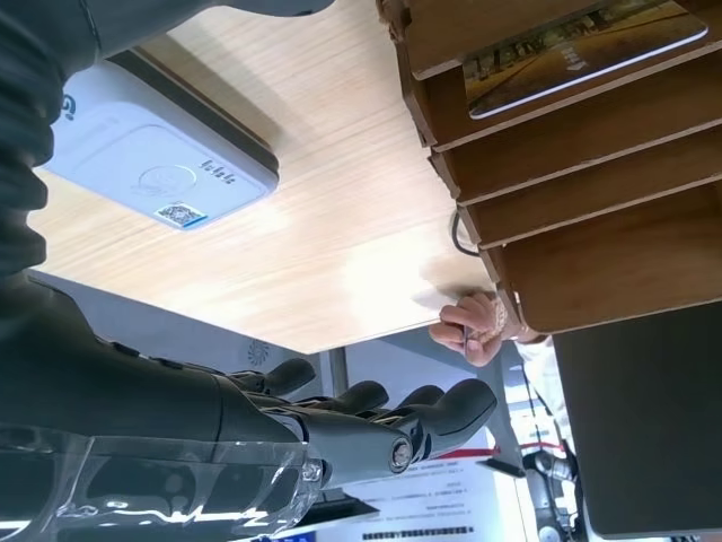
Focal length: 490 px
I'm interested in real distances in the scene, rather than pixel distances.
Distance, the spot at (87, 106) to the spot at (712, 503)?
33.9 cm
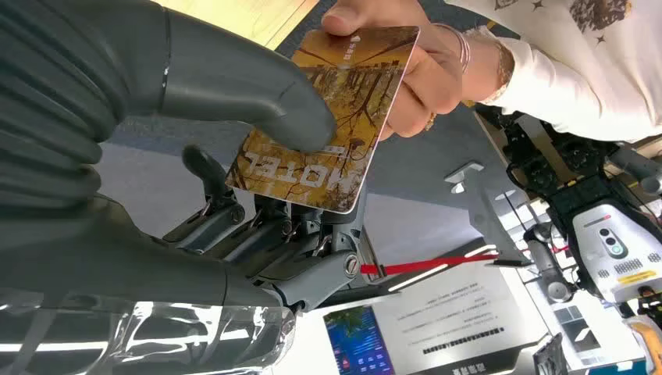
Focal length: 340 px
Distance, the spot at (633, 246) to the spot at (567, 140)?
57.0 cm
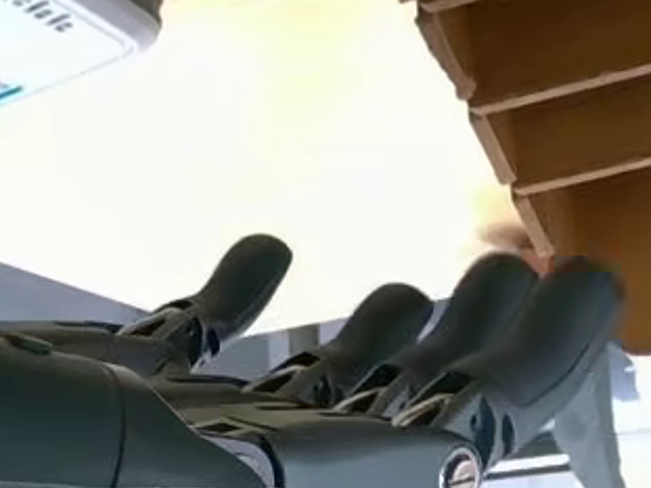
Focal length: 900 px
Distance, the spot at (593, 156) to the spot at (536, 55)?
2.9 cm
